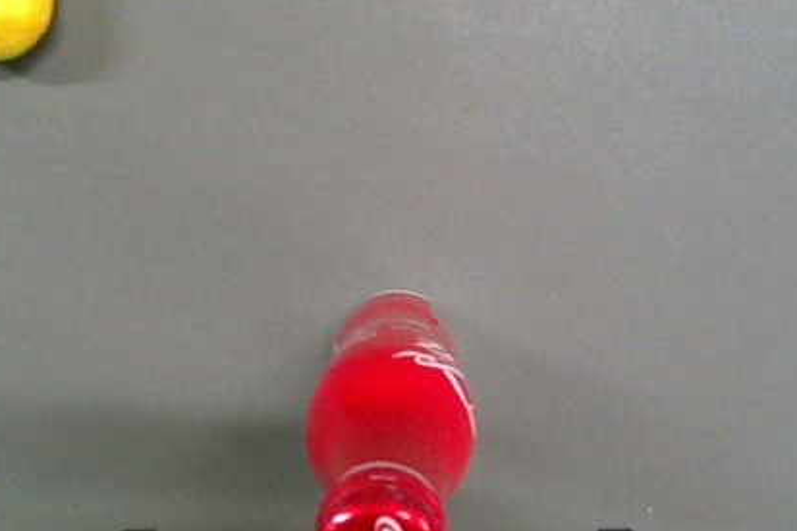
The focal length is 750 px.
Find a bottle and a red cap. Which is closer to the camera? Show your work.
Bottle: at (392, 418), depth ~ 19.2 cm
Red cap: at (379, 518), depth ~ 14.6 cm
Compare the depths: 14.6 < 19.2
Closer to the camera: red cap
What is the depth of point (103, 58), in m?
0.307
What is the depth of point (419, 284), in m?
0.326
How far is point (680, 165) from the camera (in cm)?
32.1
